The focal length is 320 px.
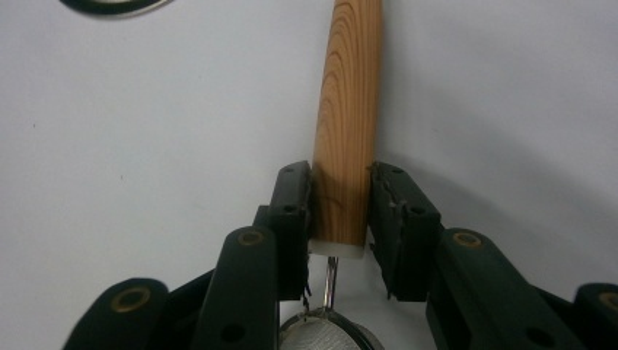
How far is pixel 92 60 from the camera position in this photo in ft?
0.56

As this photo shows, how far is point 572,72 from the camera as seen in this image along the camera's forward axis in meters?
0.11

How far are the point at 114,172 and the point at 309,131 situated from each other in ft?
0.34

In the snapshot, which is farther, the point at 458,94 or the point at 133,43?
the point at 133,43

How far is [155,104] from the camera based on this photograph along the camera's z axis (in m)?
0.16

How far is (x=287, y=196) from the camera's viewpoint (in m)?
0.08

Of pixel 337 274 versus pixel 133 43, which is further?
pixel 133 43

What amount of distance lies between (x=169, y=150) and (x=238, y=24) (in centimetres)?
6.8

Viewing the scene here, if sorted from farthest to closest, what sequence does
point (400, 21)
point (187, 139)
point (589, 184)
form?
point (187, 139), point (400, 21), point (589, 184)

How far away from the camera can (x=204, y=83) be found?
0.15 m

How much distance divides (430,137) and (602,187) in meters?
0.06

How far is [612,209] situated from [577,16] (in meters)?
0.07

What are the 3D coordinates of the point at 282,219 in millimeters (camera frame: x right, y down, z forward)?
(-6, 11, 75)

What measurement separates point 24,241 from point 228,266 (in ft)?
0.57

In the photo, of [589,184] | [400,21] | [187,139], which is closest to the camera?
[589,184]

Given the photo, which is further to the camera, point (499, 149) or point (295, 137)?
point (295, 137)

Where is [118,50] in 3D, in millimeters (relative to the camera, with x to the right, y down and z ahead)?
(-101, -66, 168)

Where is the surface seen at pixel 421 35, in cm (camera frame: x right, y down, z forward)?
(4.5, -5.5, 12.6)

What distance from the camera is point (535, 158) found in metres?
0.11

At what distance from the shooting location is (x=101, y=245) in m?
0.15

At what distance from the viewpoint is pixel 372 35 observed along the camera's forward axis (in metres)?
0.10

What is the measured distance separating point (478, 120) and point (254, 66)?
96mm

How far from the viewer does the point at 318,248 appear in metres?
0.10
